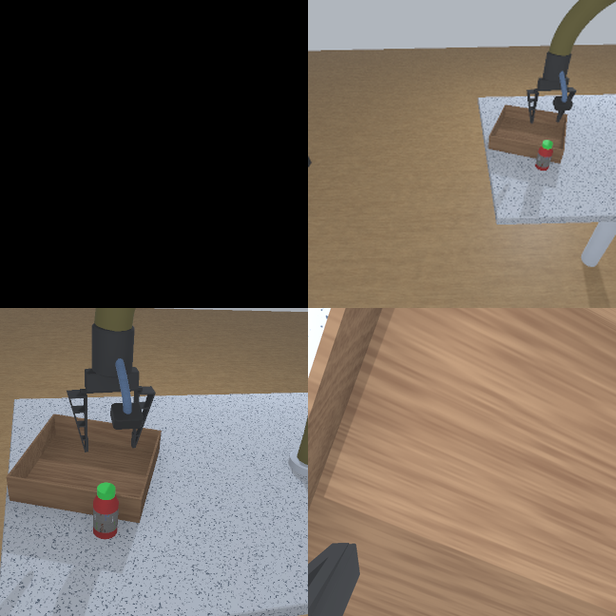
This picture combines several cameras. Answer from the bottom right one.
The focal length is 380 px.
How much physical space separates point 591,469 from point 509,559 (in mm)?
68

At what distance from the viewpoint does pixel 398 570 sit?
0.220m

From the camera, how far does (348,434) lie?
19.3 centimetres

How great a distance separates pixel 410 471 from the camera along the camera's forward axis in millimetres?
199

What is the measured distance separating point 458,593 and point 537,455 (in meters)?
0.095

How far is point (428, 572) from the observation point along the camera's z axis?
0.220 metres

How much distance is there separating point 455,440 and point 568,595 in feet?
0.380

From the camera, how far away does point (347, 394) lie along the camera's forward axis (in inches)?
7.06

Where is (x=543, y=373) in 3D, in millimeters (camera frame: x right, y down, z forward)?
(39, -42, 181)

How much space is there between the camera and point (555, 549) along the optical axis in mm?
214

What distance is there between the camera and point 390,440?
0.194 metres

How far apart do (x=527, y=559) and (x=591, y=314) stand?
131 mm

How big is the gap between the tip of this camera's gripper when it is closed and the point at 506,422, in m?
0.095

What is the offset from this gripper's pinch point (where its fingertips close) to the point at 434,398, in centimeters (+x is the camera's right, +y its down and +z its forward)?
(-2.6, -5.7, 7.9)

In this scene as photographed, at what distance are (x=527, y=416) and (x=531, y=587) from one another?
102 millimetres

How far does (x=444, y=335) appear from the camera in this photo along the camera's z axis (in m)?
0.176

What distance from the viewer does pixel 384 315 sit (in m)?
0.174

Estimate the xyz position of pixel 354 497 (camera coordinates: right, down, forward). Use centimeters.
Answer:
(-5.7, 1.8, 20.5)

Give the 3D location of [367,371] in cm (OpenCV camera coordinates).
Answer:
(-4.4, -4.3, 18.2)
